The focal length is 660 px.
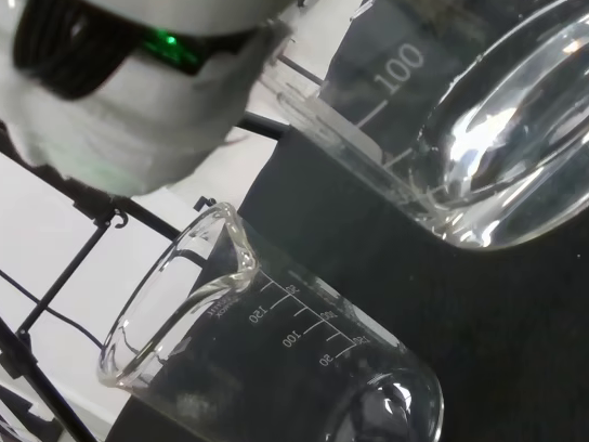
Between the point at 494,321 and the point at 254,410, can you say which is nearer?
the point at 254,410

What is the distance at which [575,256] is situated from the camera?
0.22 meters

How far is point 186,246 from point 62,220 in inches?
67.70

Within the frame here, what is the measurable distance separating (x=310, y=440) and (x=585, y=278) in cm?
10.0

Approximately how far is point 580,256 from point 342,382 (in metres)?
0.09

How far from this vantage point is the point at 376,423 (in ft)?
0.72

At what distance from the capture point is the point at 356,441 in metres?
0.22

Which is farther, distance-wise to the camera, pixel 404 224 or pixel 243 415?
pixel 404 224

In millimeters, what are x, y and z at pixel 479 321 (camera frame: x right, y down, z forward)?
(66, 36, 239)

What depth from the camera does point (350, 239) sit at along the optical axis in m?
0.36

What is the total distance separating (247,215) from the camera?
0.56 metres

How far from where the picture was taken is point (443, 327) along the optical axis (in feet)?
0.83

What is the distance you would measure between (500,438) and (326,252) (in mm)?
193

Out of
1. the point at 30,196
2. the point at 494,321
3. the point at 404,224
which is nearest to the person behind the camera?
the point at 494,321

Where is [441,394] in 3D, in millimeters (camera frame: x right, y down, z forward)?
(50, 59, 228)

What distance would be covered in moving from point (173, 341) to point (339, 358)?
0.188 feet

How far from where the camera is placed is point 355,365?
21.7cm

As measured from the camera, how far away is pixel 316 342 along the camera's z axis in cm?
20.8

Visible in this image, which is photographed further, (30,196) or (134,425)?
(30,196)

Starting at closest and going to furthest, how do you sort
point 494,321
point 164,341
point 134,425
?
1. point 164,341
2. point 494,321
3. point 134,425

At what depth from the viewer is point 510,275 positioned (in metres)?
0.24

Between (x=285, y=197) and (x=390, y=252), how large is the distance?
19.6 centimetres

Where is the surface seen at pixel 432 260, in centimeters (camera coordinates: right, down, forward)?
(6.0, 1.7, 28.8)
